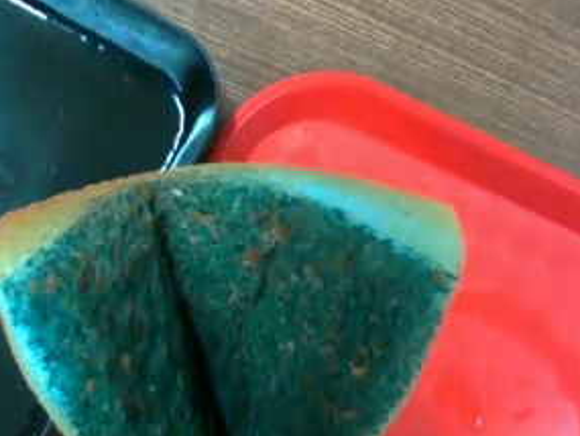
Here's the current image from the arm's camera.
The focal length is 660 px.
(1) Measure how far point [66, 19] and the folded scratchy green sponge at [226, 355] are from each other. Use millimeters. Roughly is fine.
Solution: 196 millimeters
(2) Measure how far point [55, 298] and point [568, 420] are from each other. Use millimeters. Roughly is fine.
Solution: 262 millimeters
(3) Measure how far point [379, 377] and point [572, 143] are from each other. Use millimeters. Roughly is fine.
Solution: 247 millimeters
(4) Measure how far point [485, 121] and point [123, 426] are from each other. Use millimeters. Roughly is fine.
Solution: 241 millimeters
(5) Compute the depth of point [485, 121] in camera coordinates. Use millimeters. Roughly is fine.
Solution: 278 millimeters
